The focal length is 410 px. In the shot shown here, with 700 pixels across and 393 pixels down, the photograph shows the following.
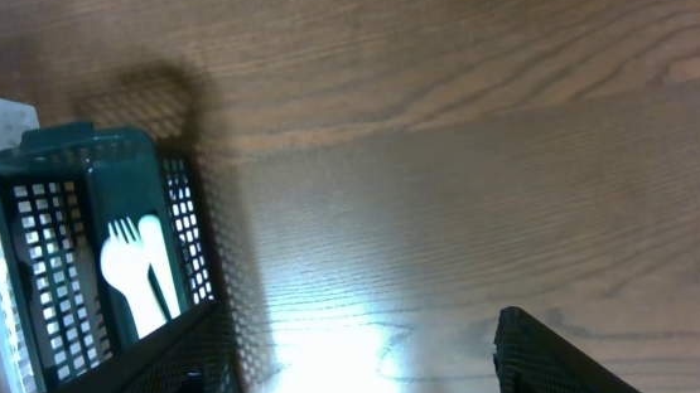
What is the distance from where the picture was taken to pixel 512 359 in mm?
85

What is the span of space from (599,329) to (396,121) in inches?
10.31

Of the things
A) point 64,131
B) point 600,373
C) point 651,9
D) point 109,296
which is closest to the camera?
point 600,373

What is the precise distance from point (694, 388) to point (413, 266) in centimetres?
27.5

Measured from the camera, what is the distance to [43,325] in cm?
31.8

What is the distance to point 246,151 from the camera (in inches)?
14.73

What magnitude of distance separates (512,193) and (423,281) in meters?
0.112

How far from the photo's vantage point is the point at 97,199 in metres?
0.382

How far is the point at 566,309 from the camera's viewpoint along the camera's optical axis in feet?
1.196

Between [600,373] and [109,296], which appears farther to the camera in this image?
[109,296]

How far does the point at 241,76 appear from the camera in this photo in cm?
36.8

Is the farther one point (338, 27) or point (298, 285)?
point (298, 285)

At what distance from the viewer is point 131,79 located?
376 millimetres

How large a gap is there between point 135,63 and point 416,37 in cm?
25.7

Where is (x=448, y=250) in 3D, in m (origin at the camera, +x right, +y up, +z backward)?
(0.089, -0.048, -0.368)

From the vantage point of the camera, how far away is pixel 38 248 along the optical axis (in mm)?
325

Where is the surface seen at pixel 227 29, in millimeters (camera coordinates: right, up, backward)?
(-110, 150, -365)

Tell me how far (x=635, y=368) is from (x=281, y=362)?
32.3 centimetres

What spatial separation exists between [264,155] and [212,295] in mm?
136

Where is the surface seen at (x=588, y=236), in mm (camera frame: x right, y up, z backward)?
(211, -35, -357)

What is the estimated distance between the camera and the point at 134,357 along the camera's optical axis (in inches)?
2.56

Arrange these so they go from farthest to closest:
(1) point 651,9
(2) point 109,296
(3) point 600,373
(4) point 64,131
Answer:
(2) point 109,296, (1) point 651,9, (4) point 64,131, (3) point 600,373
